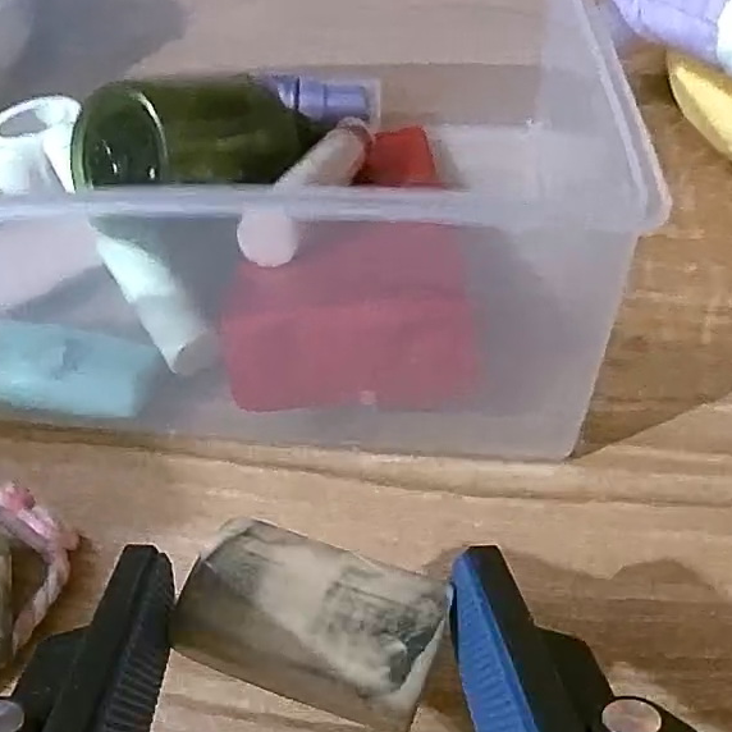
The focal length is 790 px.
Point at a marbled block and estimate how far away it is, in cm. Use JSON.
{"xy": [312, 626], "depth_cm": 11.3}
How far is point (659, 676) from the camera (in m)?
0.139
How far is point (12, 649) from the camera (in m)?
0.153
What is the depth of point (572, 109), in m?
0.198
